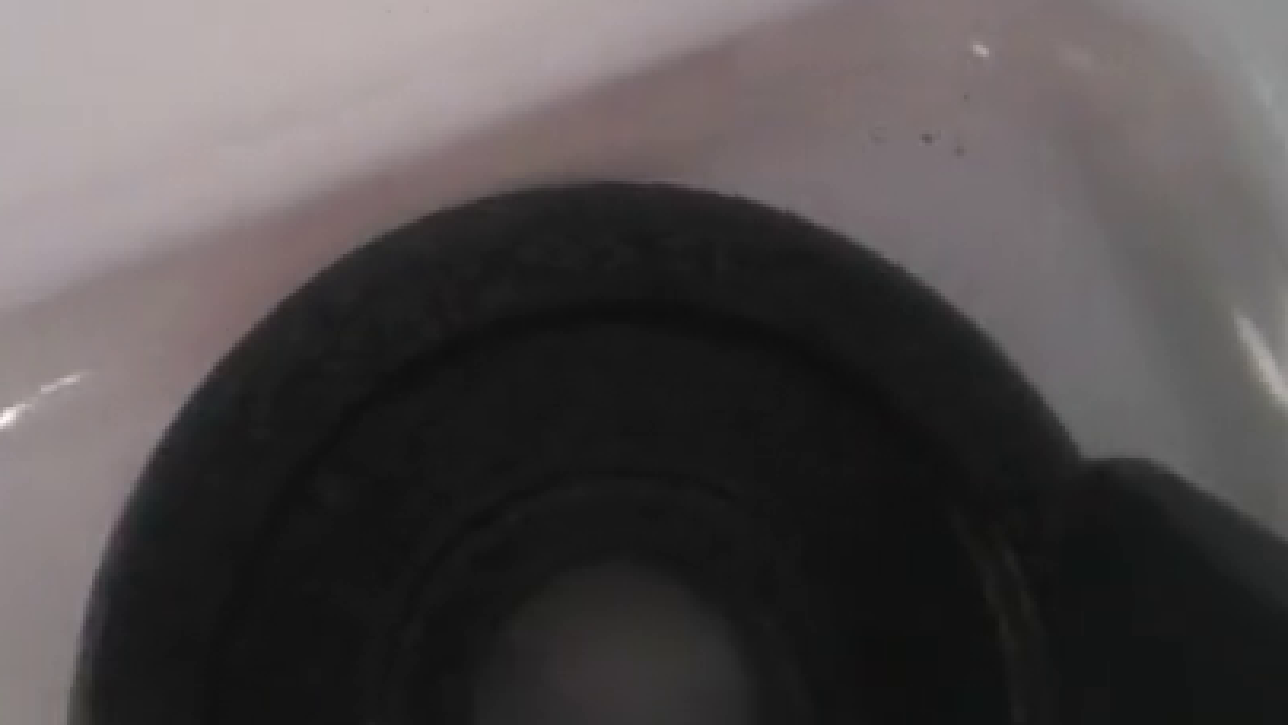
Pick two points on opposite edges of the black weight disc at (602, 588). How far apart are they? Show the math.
Actual span: about 7.7 cm
Endpoints: (96, 588), (1028, 588)
Apparent span = 1028 - 96 = 932 px
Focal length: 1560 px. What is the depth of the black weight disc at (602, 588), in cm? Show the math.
Depth = focal length * actual span / apparent span = 1560 * 7.7 / 932 = 12.9 cm
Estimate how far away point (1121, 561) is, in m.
0.109
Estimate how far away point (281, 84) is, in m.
0.163
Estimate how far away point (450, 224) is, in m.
0.139
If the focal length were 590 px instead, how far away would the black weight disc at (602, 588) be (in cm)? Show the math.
Depth = focal length * actual span / apparent span = 590 * 7.7 / 932 = 4.9 cm
